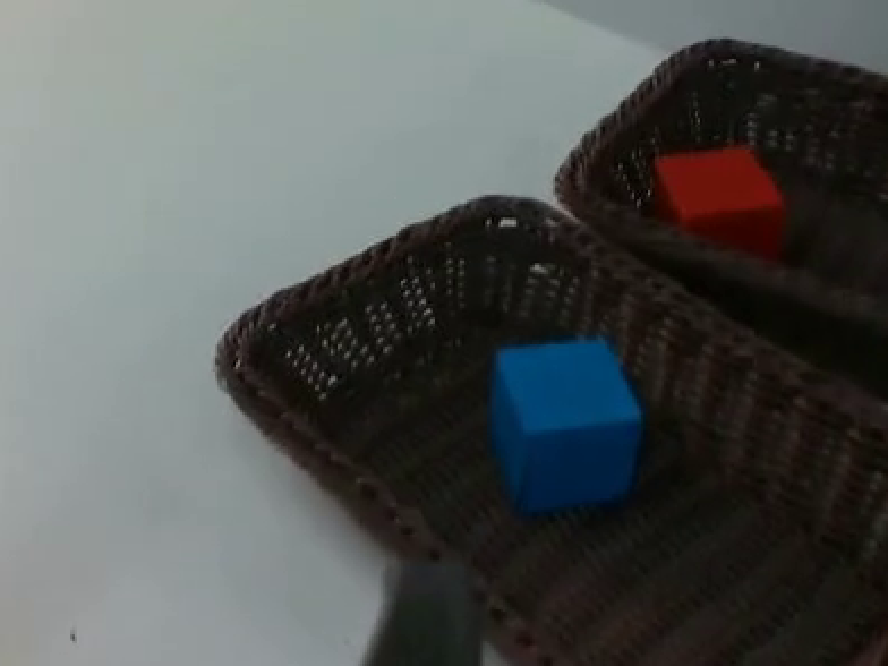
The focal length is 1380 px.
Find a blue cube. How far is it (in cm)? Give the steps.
Position in the image: (565, 422)
Edge pixels: (557, 343), (575, 509)
Size in pixels = sqrt((575 - 557)^2 + (509 - 343)^2) = 167 px
Real size ≈ 6.9 cm
Distance = focal length * real size / size in pixels = 1380 * 6.9 / 167 = 57.0 cm
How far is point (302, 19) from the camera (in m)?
0.955
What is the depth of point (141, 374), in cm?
67.4
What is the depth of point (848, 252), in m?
0.704
